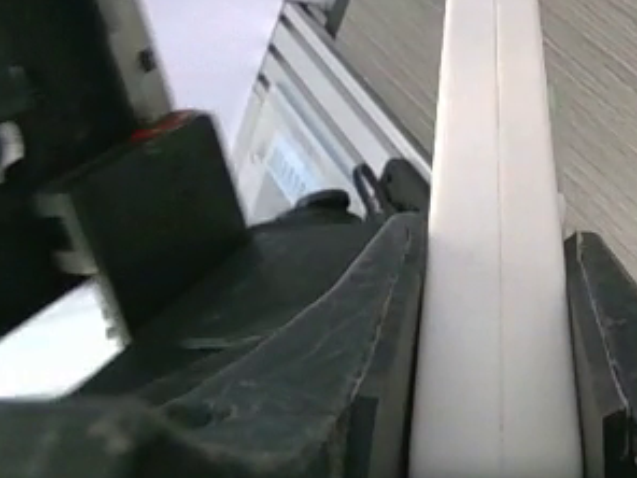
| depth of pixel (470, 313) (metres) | 0.115 |
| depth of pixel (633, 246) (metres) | 0.474 |
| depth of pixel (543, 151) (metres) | 0.139 |
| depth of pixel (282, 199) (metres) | 0.800 |
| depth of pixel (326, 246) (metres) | 0.245 |
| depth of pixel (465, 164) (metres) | 0.140 |
